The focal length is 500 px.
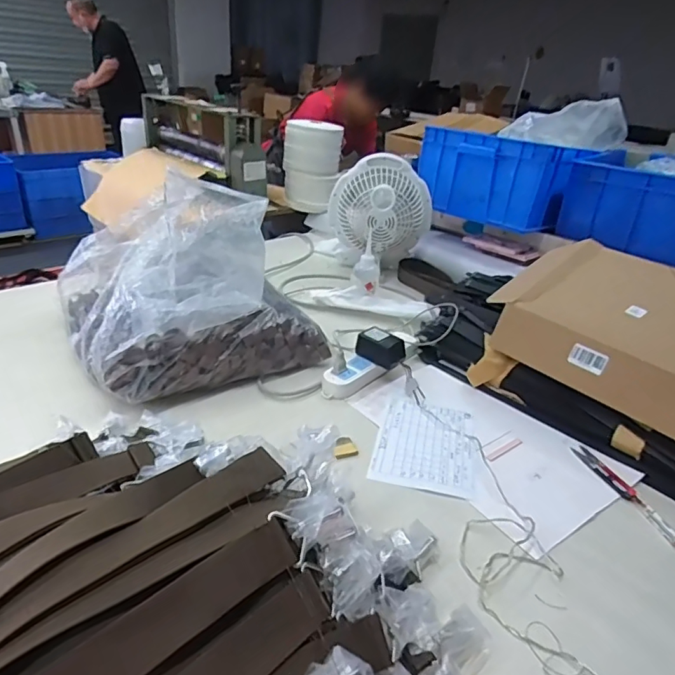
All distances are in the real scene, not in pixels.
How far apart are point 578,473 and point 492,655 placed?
33.5cm

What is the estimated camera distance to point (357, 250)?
1275 mm

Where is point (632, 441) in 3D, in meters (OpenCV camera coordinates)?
(0.432, 0.152, 0.727)

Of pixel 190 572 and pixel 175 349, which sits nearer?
pixel 190 572

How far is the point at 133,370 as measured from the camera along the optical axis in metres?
0.72

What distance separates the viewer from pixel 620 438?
0.74 metres

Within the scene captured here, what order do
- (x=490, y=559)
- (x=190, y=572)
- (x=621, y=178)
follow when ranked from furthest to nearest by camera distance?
(x=621, y=178) → (x=490, y=559) → (x=190, y=572)

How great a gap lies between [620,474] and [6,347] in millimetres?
995

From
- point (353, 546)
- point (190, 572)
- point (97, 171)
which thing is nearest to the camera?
point (190, 572)

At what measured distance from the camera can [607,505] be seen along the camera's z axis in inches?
25.35

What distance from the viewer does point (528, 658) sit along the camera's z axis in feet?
1.50

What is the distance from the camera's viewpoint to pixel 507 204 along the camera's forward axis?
1.23 metres

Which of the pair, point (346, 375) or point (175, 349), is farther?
point (346, 375)

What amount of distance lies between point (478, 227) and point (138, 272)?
93.8 centimetres

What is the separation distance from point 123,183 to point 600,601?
1819mm

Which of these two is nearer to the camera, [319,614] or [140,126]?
[319,614]

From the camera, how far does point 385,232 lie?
1208 millimetres

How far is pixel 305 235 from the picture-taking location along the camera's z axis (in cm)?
153.4

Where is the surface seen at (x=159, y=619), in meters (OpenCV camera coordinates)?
(-0.123, 0.194, 0.339)

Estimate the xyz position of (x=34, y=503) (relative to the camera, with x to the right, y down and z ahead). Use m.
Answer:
(-0.274, 0.151, 0.451)

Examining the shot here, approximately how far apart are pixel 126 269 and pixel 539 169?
931 millimetres

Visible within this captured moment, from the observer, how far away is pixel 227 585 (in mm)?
366

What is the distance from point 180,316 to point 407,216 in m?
0.66
